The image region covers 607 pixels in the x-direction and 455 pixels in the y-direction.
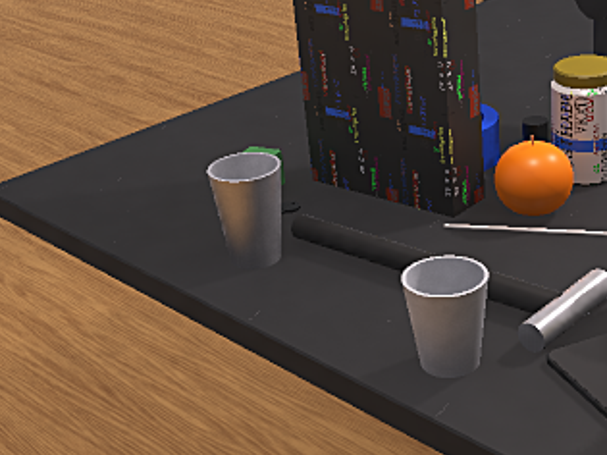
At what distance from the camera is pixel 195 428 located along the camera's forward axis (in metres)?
2.188

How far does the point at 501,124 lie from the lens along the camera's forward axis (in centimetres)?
150.7

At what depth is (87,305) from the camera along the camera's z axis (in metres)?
2.629

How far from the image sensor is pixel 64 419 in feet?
7.411

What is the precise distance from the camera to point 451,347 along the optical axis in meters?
1.013

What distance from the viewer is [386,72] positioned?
1277 mm

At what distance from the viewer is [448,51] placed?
122.0cm

